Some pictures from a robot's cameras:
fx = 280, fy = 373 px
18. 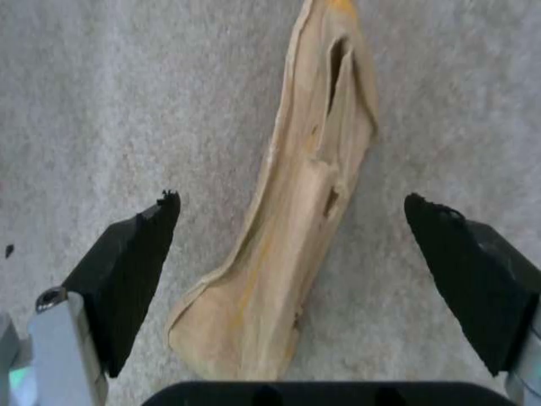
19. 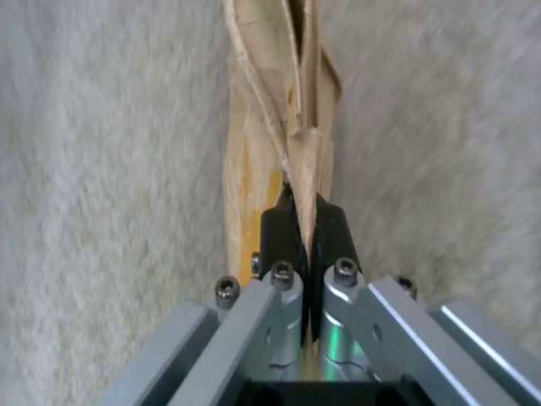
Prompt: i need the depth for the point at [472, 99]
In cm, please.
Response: 14.9

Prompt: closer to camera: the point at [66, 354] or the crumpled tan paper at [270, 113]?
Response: crumpled tan paper at [270, 113]

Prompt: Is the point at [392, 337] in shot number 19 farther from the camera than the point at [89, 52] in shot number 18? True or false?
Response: False.

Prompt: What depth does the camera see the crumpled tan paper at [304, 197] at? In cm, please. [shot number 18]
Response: 11.4

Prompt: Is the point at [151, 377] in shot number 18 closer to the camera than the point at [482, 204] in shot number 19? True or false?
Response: False.

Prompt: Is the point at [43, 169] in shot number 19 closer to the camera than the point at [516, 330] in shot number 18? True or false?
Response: False.

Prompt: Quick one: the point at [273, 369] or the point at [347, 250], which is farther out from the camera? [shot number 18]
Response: point at [347, 250]

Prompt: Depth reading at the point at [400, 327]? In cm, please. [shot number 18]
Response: 16.4

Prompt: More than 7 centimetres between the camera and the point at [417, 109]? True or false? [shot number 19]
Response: True.

